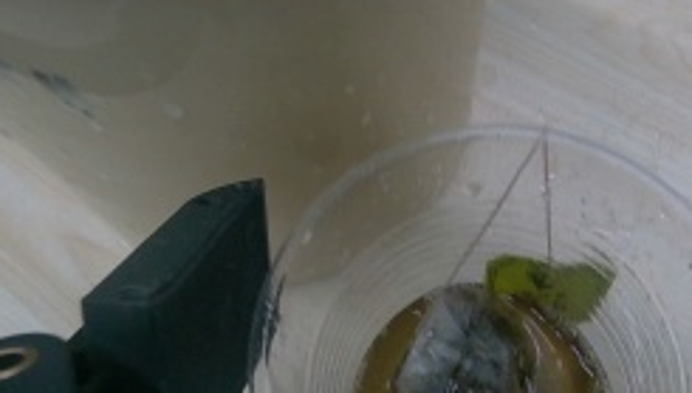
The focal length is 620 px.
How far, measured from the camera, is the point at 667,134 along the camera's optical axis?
0.20 meters

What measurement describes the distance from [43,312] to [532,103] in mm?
176

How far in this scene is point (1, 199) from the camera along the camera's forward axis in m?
0.23

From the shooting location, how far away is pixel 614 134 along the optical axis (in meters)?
0.21

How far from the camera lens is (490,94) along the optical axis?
0.731 feet

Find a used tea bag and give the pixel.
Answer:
[481, 385]

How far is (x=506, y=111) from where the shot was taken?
21.8 centimetres

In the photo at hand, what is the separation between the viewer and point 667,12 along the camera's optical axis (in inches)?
9.17

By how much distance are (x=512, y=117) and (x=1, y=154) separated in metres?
0.18

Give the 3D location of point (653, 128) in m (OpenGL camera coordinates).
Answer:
(0.110, 0.024, -0.206)

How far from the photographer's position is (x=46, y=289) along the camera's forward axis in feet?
0.69

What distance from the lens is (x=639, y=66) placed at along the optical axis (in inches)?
8.70

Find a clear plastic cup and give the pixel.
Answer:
(518, 329)

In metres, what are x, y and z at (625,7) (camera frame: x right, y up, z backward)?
(0.115, 0.078, -0.237)
